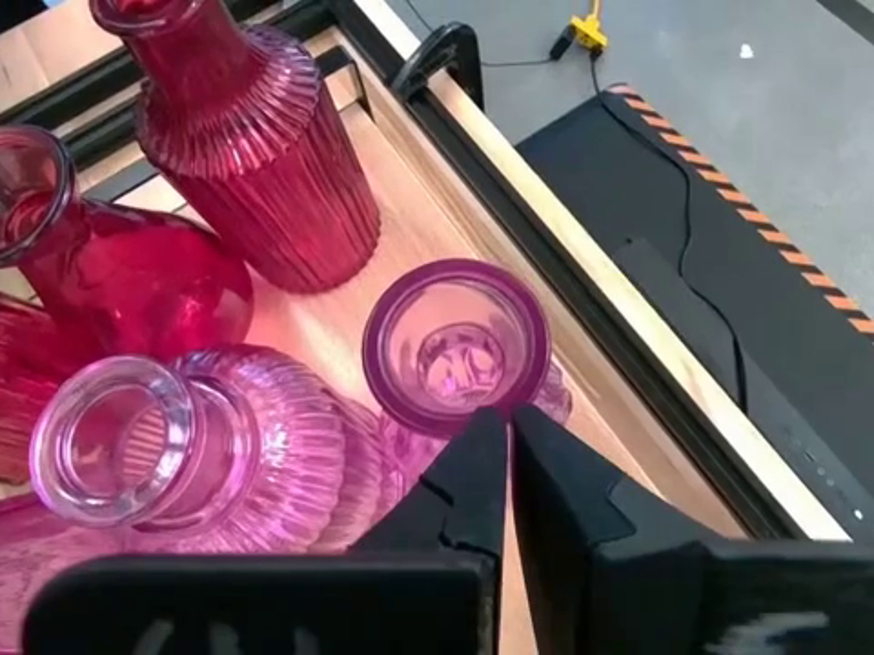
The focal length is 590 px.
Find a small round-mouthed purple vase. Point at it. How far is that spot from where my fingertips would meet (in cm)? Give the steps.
Where the fingertips would meet: at (505, 429), depth ≈ 10.9 cm
Small round-mouthed purple vase: at (459, 350), depth ≈ 12.2 cm
Ahead = object depth - fingertip depth = 12.2 - 10.9 = 1.3 cm
Right of the fingertips ≈ -0.8 cm
Down from the fingertips ≈ -1.4 cm
Total distance = √(ahead² + right² + down²) = √(1.3² + (-0.8)² + (-1.4)²) = 2.1 cm
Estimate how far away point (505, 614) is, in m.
0.197
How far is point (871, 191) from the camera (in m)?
1.295
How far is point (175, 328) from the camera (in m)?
0.213
